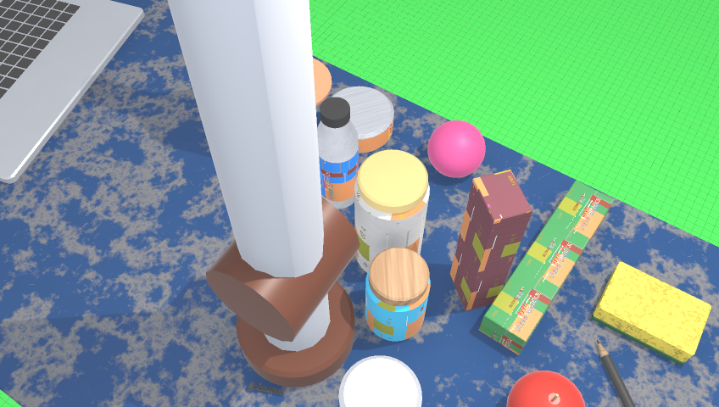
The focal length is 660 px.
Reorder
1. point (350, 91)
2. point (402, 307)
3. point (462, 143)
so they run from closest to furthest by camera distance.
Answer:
point (402, 307) < point (462, 143) < point (350, 91)

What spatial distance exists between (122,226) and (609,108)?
51.66 inches

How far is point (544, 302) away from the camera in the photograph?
2.163ft

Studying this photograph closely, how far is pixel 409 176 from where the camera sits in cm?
61.2

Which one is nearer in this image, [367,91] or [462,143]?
[462,143]

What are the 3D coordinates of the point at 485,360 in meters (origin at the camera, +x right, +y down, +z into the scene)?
(0.126, 0.157, 0.664)

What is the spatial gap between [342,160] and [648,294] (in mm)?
339

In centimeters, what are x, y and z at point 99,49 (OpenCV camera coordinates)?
(-35.0, -20.7, 89.3)

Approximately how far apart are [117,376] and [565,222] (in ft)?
1.596

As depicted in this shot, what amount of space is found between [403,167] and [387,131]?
186 mm

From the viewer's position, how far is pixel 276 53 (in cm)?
32.3

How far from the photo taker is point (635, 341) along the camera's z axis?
0.673 meters

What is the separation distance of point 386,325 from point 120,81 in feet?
1.639

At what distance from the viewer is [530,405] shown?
58.0 cm

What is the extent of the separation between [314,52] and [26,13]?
0.930 m

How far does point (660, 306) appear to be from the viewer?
26.12 inches

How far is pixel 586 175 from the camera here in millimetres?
1556

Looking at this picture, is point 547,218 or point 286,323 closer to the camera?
point 286,323

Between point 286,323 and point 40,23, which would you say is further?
point 40,23

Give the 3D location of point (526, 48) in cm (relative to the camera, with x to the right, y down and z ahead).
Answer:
(45.0, -41.8, 179.2)

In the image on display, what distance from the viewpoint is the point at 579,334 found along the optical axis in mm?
679

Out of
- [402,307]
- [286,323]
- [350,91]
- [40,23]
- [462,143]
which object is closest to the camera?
[286,323]

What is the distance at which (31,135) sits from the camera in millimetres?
810
